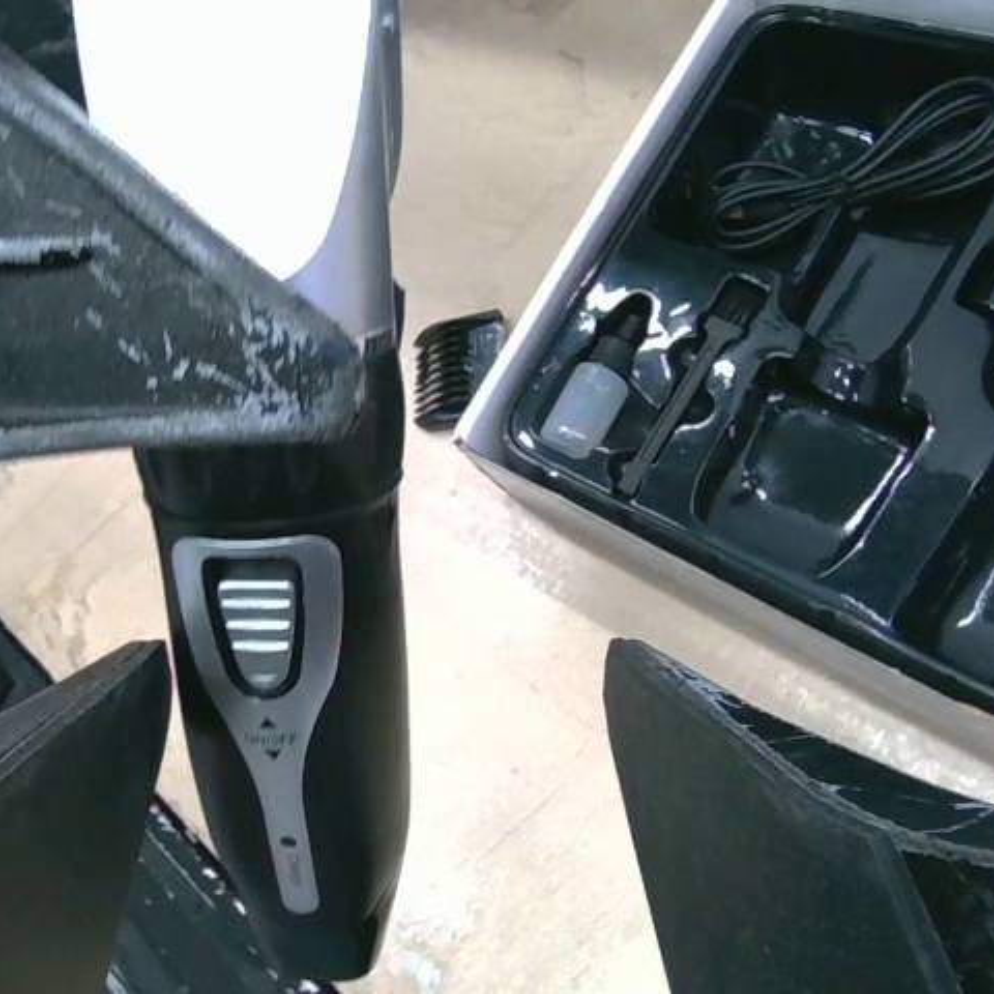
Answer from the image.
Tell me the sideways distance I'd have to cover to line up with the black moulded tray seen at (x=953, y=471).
6.5 inches right

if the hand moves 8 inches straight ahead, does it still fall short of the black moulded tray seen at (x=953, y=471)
no

